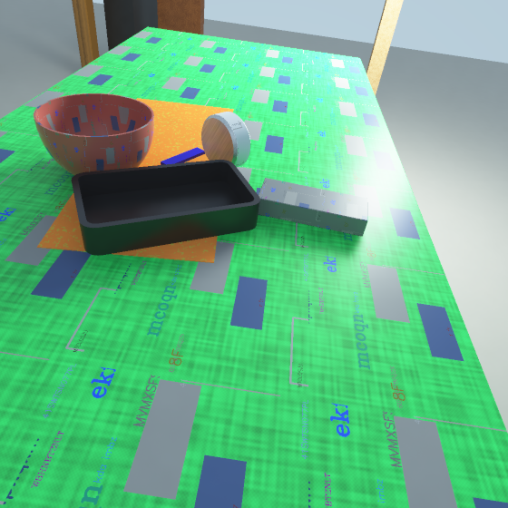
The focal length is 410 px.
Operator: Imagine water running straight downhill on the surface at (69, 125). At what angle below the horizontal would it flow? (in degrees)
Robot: approx. 72°
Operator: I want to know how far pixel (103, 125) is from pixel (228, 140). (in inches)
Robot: approx. 8 inches
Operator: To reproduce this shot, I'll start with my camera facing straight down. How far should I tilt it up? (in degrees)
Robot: approx. 51°
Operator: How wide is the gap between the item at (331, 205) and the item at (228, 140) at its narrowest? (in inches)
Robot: approx. 2 inches
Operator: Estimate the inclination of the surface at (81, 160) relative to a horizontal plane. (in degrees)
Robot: approx. 75°
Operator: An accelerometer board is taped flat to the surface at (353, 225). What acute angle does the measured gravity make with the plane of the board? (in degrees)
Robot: approx. 0°
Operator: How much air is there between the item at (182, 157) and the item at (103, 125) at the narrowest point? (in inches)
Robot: approx. 1 inch
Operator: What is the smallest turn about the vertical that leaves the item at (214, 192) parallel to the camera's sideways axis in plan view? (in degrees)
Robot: approx. 24°
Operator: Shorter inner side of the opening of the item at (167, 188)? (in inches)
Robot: approx. 4 inches
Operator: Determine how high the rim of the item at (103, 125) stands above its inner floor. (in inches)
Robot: approx. 3 inches
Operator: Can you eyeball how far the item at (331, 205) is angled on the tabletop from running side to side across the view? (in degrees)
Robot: approx. 12°
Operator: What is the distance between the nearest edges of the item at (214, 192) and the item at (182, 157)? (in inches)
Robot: approx. 2 inches
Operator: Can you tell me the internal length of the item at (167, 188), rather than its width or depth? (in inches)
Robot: approx. 8 inches
